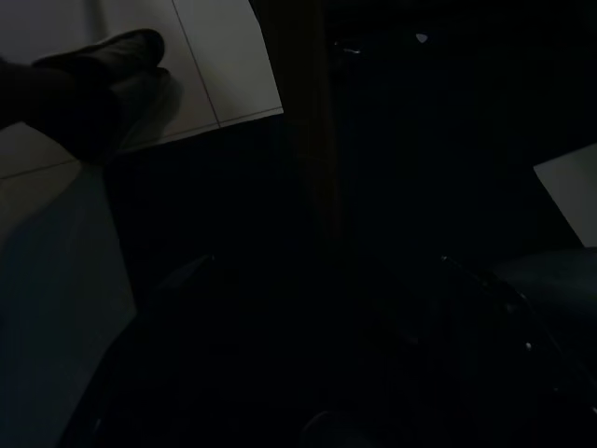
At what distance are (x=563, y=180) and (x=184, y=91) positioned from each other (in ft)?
3.205

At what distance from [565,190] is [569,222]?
0.285 feet

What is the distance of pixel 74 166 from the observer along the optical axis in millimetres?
796

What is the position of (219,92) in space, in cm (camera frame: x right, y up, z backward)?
(-18.7, 32.3, -90.3)

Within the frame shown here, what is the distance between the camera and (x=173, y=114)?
871 millimetres

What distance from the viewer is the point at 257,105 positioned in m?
0.892

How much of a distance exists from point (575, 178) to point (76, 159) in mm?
1192

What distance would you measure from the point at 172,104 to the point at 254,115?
0.634 feet

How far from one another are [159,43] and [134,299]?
55.2 centimetres

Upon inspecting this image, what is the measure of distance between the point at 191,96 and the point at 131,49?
0.621 feet

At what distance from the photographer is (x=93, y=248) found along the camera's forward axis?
0.762 meters

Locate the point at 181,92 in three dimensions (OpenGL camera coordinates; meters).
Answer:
(-0.276, 0.318, -0.888)

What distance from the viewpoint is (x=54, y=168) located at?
2.610 ft

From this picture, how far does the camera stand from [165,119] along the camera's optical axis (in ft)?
2.835

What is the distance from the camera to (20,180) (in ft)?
2.559

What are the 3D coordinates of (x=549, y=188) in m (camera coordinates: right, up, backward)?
(0.639, 0.098, -0.937)

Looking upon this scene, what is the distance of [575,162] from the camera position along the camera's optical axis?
96.7 cm

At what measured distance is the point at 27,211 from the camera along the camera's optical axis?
2.515 feet
